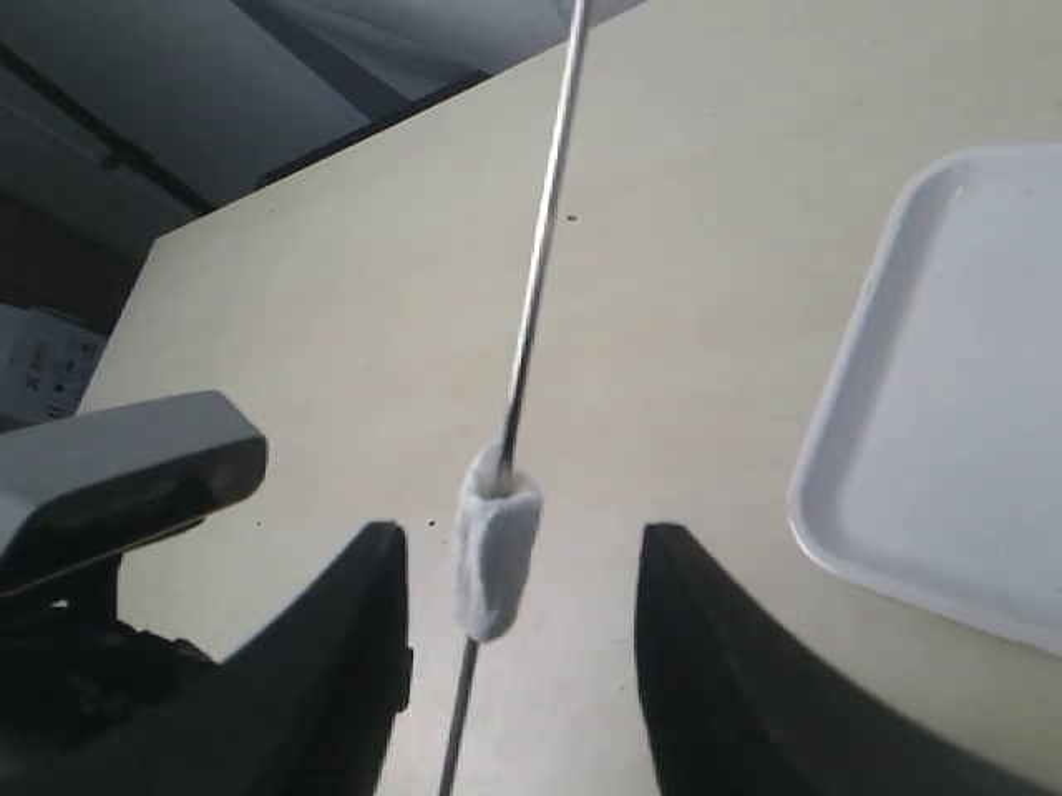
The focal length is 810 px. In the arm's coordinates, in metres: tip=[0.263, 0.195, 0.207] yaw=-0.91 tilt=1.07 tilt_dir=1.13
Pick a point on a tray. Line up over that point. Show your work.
Tray: pixel (926, 485)
Where the gripper would land: (943, 740)
Offset right in the picture ≈ 0.015 m (measured parallel to the ground, though from here the point appears left of the landing spot)
Offset up in the picture ≈ 0.089 m
Picture right, in the arm's axes = (cos(yaw), sin(yaw)) = (cos(-0.91), sin(-0.91)) = (0.614, -0.790)
Picture up, in the arm's axes = (-sin(yaw), cos(yaw)) = (0.790, 0.614)
Move = offset right * picture right + offset up * picture up = 0.015 * (0.614, -0.790) + 0.089 * (0.790, 0.614) = (0.080, 0.043) m
Target = tip + move = (0.263, 0.195) + (0.080, 0.043) = (0.343, 0.238) m
Distance to move = sqrt(0.080^2 + 0.043^2) = 0.091 m
Lined up to begin with (within 0.02 m)? 0.091 >= 0.02, so no
